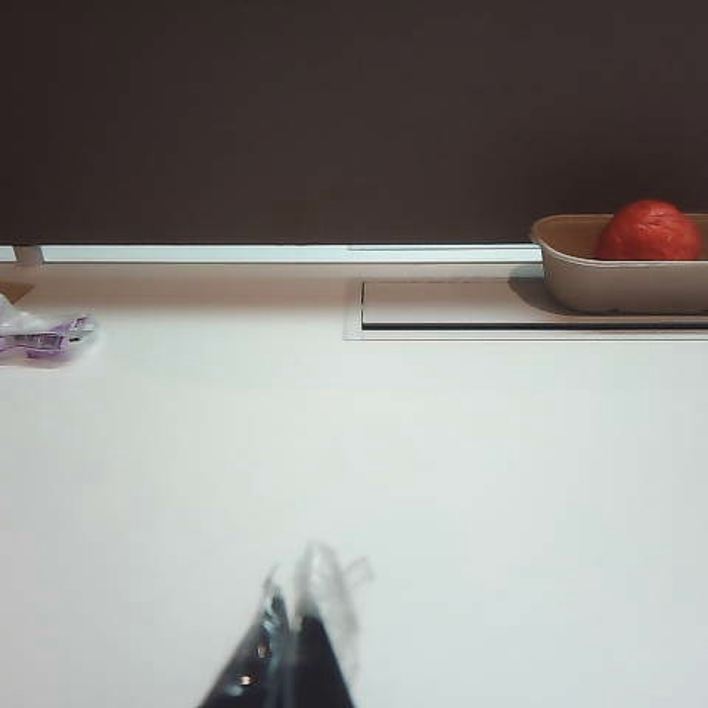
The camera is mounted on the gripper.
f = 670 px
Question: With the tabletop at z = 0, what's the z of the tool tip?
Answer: I'd estimate 15.5 cm.

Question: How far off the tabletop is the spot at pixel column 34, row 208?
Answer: Its height is 5.6 cm.

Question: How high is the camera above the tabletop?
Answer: It's 23.5 cm up.

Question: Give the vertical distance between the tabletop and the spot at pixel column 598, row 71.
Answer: It's 16.6 cm up.

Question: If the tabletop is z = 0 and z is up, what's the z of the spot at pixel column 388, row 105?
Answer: Its height is 14.3 cm.

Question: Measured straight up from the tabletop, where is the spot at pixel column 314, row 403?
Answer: Its height is 0.0 cm.

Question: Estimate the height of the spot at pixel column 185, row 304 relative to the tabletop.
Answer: It's 0.0 cm up.

